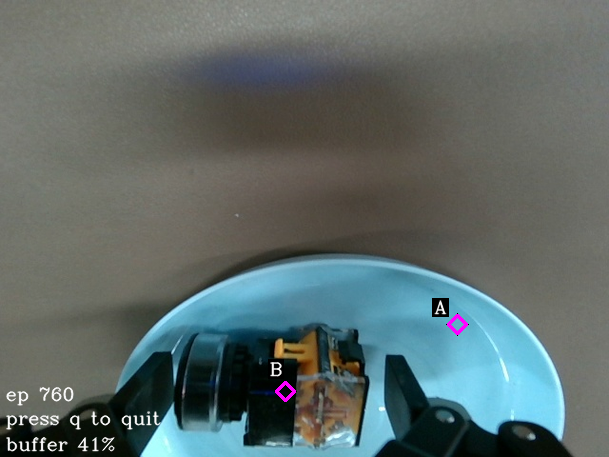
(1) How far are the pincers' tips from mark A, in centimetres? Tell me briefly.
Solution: I estimate 7.6 centimeters.
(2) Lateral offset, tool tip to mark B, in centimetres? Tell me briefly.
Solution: I'd say 0.3 centimeters right.
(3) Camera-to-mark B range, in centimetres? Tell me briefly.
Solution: 12.8 centimeters from the camera.
